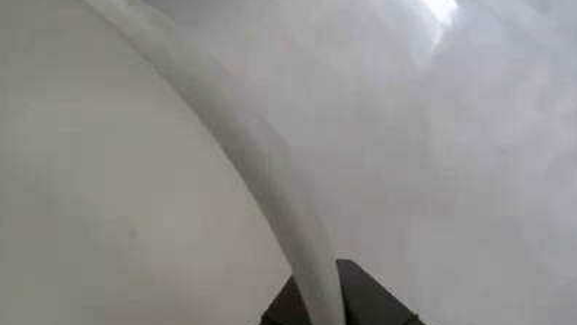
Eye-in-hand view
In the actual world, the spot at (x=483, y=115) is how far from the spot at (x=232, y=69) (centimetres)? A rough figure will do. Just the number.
11
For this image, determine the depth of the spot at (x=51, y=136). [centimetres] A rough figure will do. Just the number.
11
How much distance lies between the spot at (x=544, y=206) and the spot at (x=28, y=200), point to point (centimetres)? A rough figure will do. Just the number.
20
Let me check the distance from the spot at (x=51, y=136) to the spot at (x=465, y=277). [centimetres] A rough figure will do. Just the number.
18
